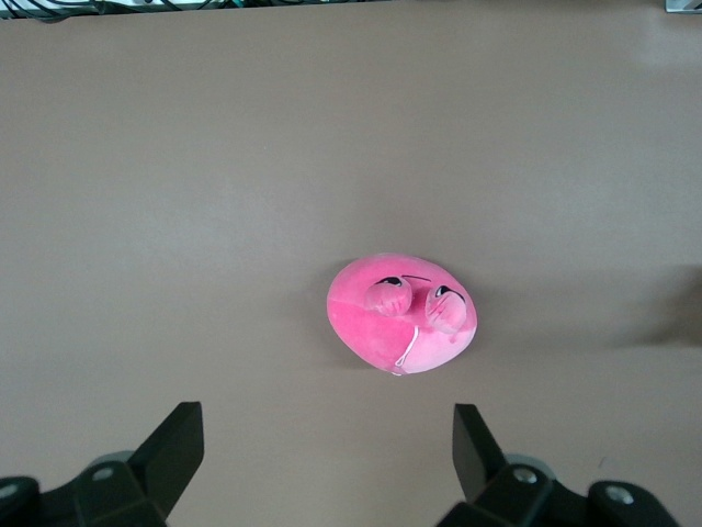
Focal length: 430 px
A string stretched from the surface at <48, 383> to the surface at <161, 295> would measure nine inches.
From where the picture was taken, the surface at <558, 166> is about twenty-four inches away.
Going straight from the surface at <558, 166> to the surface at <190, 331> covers twenty-three inches.
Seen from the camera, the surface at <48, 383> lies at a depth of twenty-six inches.
